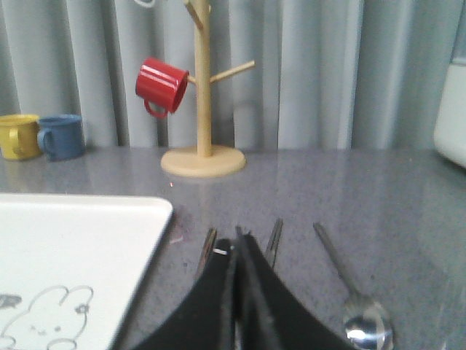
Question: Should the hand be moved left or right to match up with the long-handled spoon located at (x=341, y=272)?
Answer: Right

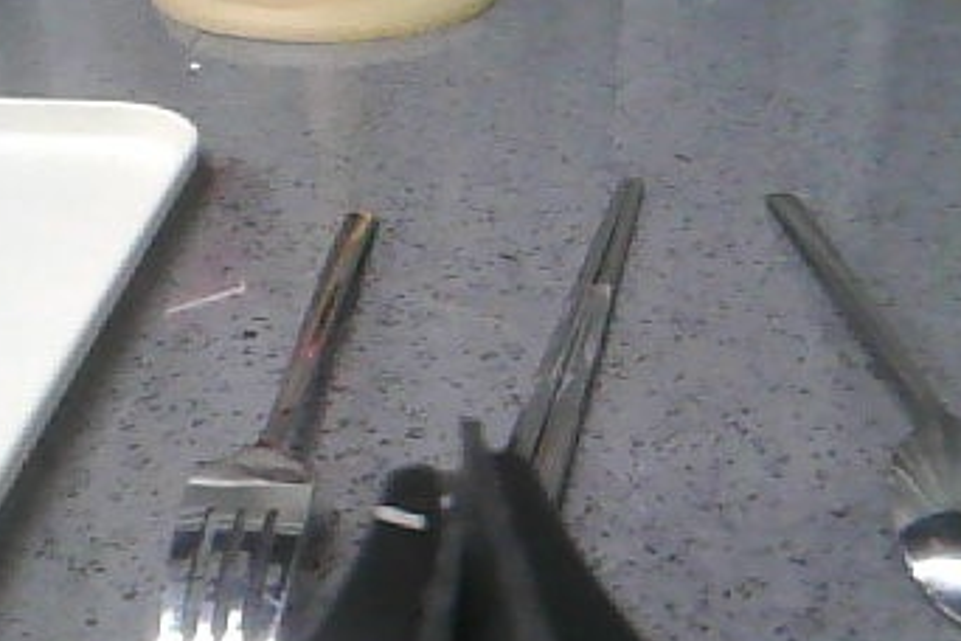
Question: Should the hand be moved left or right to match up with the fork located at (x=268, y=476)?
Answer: Left

